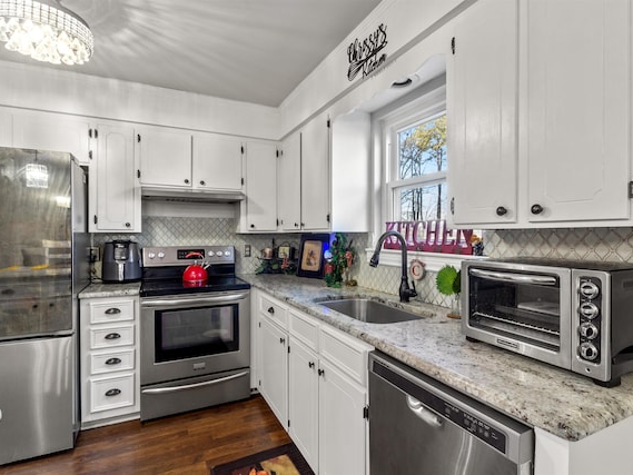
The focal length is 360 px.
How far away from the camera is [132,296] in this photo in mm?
2601

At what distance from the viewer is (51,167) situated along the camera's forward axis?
2216 mm

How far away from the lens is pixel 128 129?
2909 mm

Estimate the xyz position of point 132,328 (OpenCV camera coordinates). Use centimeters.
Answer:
(-131, 65, 260)

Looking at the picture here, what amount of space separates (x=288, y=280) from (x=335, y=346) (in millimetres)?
1380

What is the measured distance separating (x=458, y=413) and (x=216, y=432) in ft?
6.48

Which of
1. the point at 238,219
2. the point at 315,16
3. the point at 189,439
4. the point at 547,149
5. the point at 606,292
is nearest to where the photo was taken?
the point at 606,292

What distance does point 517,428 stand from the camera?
2.74ft

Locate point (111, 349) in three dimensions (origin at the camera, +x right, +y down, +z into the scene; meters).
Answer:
(-1.42, 0.78, 2.54)

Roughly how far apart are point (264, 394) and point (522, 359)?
2121 mm

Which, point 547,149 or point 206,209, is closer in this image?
point 547,149

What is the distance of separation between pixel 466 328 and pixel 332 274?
4.87 feet

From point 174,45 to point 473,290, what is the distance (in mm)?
2272

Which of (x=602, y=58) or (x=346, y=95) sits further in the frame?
(x=346, y=95)

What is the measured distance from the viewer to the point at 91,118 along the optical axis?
111 inches

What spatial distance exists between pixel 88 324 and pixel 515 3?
9.54 ft

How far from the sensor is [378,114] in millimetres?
2512

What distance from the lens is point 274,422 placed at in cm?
254

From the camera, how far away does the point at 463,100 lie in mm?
1380

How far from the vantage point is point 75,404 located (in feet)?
7.76

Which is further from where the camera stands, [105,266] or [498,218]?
[105,266]

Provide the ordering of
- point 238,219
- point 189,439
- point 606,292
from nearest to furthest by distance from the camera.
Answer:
point 606,292 → point 189,439 → point 238,219

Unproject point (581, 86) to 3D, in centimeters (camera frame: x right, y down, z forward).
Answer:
(74, -42, 99)
